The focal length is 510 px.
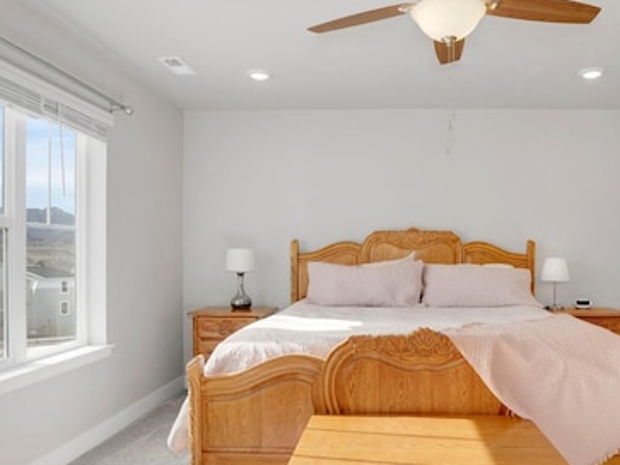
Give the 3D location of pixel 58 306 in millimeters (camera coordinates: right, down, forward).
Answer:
(-1455, 450, 3149)

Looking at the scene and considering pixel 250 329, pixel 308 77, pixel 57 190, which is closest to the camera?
pixel 250 329

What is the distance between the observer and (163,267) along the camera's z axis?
13.9ft

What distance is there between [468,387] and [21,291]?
7.40 ft

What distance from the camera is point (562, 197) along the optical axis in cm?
419

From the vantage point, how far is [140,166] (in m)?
3.93

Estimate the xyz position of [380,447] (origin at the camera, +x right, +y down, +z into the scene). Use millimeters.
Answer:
(246, 747, 1694)

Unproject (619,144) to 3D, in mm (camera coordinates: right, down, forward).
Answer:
(2653, -753, 4169)

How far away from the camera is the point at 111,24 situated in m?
3.02

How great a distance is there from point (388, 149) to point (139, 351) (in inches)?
101

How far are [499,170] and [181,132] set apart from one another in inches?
109

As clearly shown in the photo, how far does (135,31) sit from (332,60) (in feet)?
3.75

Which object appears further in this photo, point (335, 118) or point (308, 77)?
point (335, 118)

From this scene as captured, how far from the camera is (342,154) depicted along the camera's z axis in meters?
4.49

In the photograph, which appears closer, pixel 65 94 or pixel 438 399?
pixel 438 399

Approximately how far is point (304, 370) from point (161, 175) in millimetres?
2602

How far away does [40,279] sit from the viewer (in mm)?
2979

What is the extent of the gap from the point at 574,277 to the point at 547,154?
1.08 meters

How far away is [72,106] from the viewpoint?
307 cm

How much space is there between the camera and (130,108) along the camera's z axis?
3.62 m

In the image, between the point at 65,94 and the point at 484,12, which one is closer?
the point at 484,12

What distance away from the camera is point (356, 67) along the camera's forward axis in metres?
3.46

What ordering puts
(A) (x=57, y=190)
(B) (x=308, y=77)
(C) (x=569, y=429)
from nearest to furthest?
(C) (x=569, y=429), (A) (x=57, y=190), (B) (x=308, y=77)
